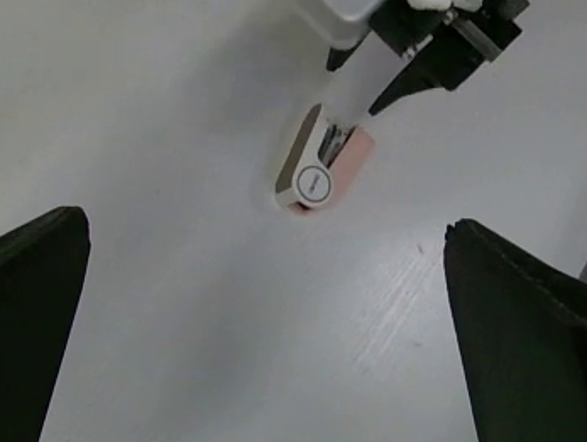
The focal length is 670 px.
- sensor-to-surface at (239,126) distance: 389mm
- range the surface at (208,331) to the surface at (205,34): 172mm
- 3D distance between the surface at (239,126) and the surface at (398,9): 200mm
